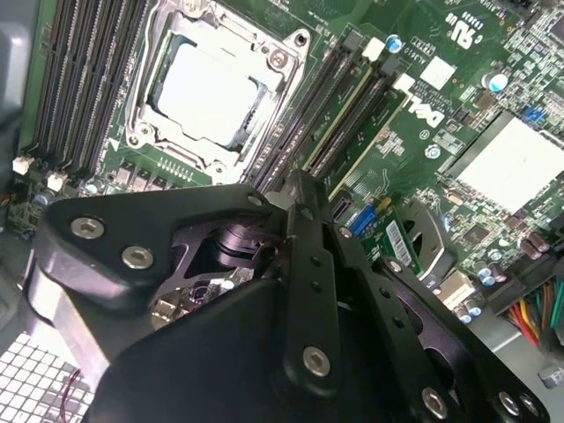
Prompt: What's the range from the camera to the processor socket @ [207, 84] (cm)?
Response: Close to 17.6 centimeters.

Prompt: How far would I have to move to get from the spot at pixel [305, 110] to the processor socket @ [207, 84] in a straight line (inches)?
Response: 2.0 inches

